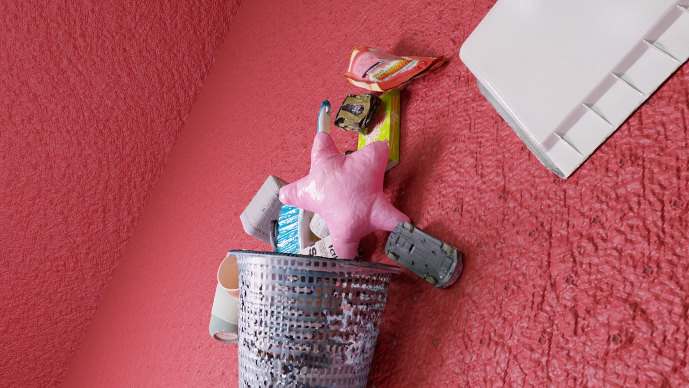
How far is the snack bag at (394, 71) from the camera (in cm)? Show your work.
Edges: (351, 53), (440, 65)
Actual size ≈ 15.6 cm
Size in pixels = √((440 - 351)² + (65 - 53)²) = 90 px
Focal length ≈ 490 px
Distance from the camera = focal length · actual size / size in pixels = 490 · 15.6 / 90 = 84.9 cm
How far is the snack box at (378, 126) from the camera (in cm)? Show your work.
Edges: (387, 91), (386, 170)
Actual size ≈ 13.6 cm
Size in pixels = √((387 - 386)² + (170 - 91)²) = 79 px
Distance from the camera = focal length · actual size / size in pixels = 490 · 13.6 / 79 = 84.4 cm
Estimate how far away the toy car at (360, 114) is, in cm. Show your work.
Edges: (366, 93), (349, 130)
Actual size ≈ 7.3 cm
Size in pixels = √((366 - 349)² + (130 - 93)²) = 41 px
Distance from the camera = focal length · actual size / size in pixels = 490 · 7.3 / 41 = 87.2 cm
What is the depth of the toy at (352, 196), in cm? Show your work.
Edges: (317, 133), (409, 221)
Actual size ≈ 18.5 cm
Size in pixels = √((409 - 317)² + (221 - 133)²) = 127 px
Distance from the camera = focal length · actual size / size in pixels = 490 · 18.5 / 127 = 71.4 cm
